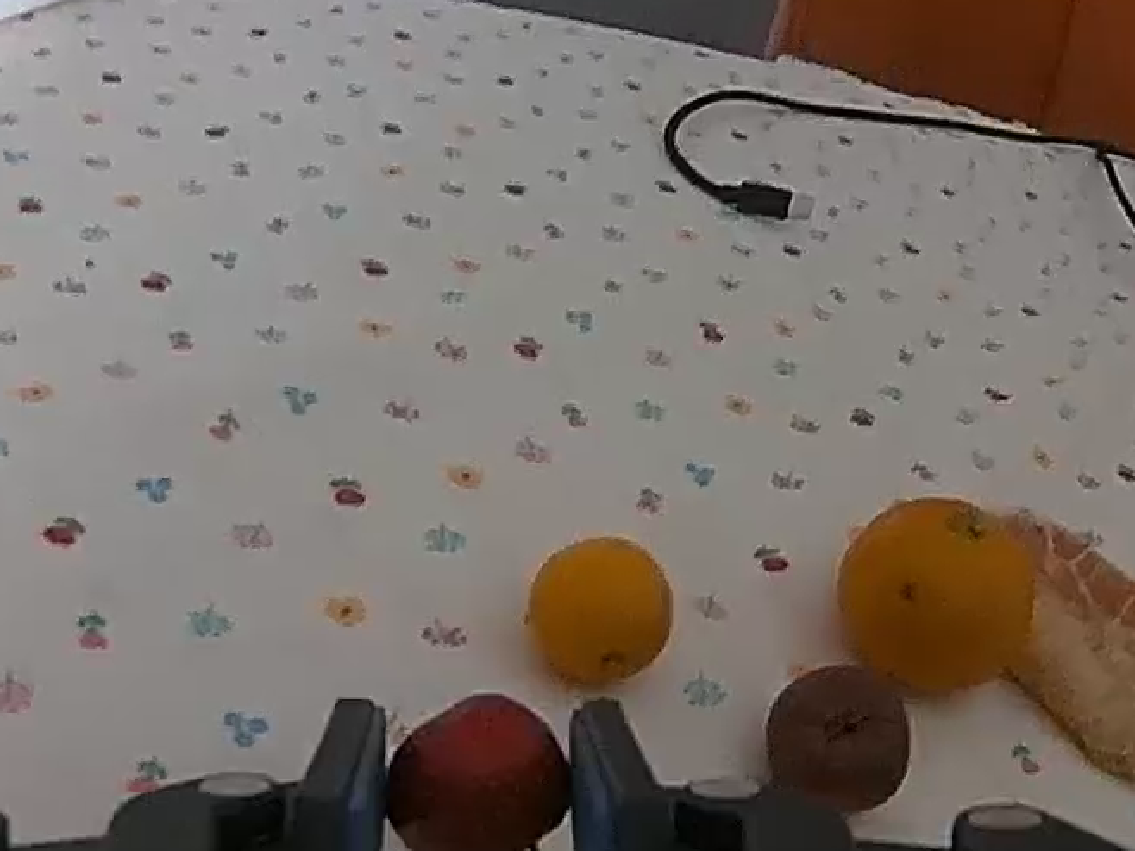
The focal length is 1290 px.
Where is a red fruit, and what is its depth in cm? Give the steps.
Position in the image: (476, 787)
Edge pixels: (411, 850), (544, 722)
Size in the image = √((544 − 411)² + (850 − 722)²) = 185 px
Actual size ≈ 2.0 cm
Depth = focal length × actual size / size in the image = 1290 × 2.0 / 185 = 13.9 cm
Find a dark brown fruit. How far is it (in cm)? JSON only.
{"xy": [840, 734], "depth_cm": 20.4}
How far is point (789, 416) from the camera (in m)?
0.310
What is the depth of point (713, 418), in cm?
30.1
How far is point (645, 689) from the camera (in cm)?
22.6
